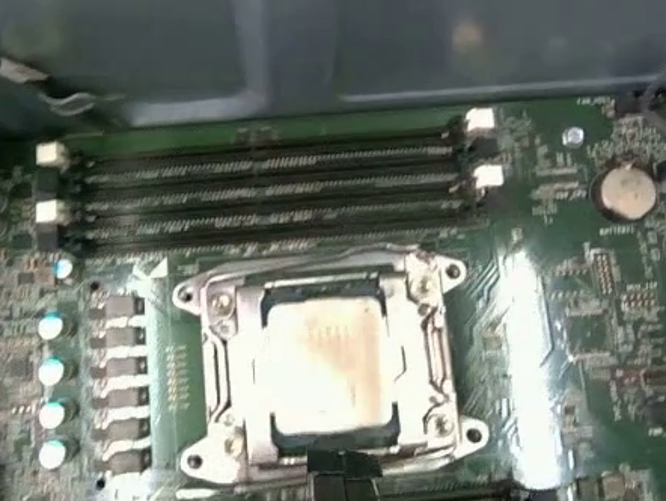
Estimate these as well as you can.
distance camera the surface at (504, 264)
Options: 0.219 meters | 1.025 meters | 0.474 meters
0.219 meters

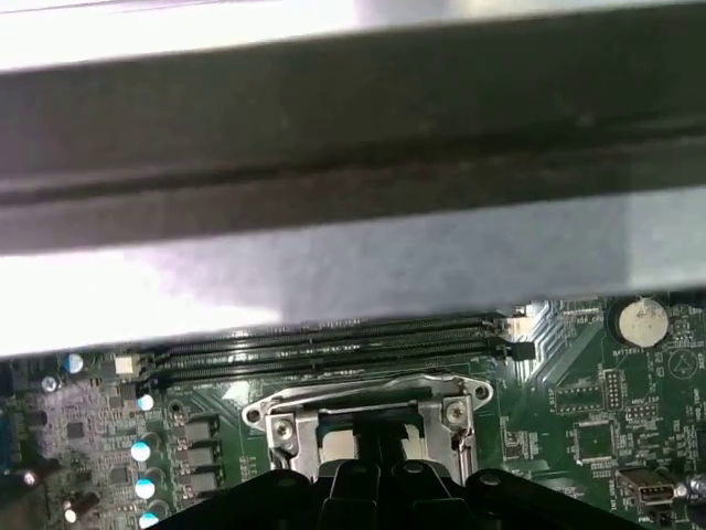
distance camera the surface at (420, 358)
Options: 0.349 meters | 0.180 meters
0.180 meters

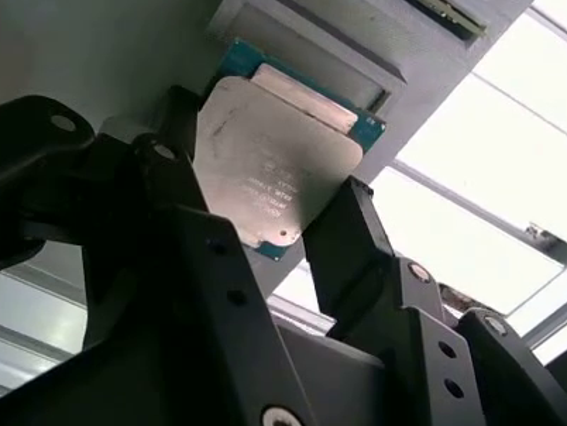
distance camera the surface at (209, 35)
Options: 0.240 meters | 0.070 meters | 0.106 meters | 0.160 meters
0.160 meters

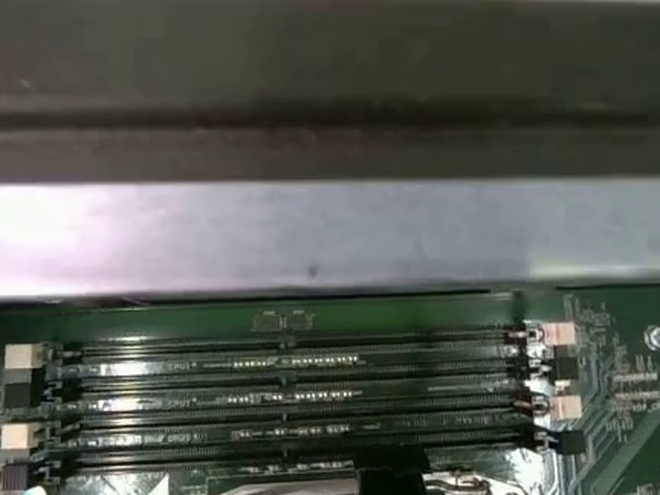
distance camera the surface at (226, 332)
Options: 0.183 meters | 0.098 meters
0.183 meters

